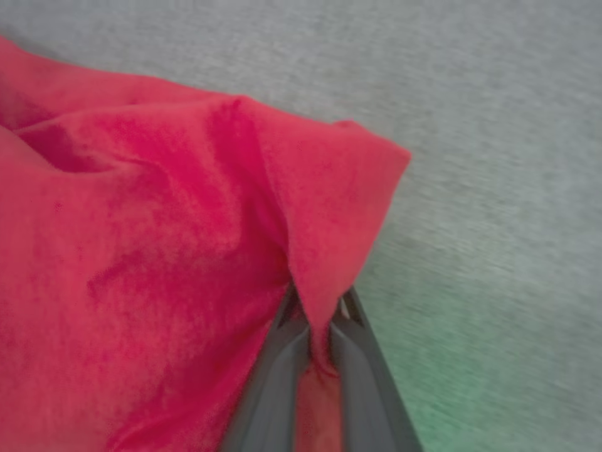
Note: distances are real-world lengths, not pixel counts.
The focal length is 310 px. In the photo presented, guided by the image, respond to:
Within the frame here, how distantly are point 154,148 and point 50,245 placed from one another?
0.054 m

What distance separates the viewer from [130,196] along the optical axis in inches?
4.48

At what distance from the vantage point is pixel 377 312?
10.7 centimetres

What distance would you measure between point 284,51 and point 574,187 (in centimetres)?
12.0

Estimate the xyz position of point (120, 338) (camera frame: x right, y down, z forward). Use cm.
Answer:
(-6.5, 4.0, 11.3)

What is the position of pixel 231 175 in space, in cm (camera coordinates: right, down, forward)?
(-2.4, -1.7, 10.8)

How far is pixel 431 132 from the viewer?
113 mm

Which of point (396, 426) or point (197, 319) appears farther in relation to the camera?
point (197, 319)

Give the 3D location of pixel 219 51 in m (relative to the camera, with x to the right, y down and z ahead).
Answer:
(-0.033, -0.071, 0.126)

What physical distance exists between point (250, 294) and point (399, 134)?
3.15 inches

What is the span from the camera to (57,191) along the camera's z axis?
0.115 meters

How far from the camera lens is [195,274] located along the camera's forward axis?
112 millimetres

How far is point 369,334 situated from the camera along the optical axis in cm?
7.2

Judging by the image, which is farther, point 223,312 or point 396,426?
point 223,312

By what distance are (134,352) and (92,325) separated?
19 millimetres

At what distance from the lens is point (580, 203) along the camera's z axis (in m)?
0.104

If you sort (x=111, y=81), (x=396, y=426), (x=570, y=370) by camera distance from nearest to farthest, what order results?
1. (x=396, y=426)
2. (x=570, y=370)
3. (x=111, y=81)

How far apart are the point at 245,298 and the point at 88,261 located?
0.059 meters

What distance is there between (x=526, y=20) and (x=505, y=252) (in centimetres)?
9.4

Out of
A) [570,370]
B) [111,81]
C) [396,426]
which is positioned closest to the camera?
[396,426]

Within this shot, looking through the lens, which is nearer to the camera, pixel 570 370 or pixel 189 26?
pixel 570 370

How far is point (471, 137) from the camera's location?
0.365 ft

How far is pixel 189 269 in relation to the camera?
112 mm
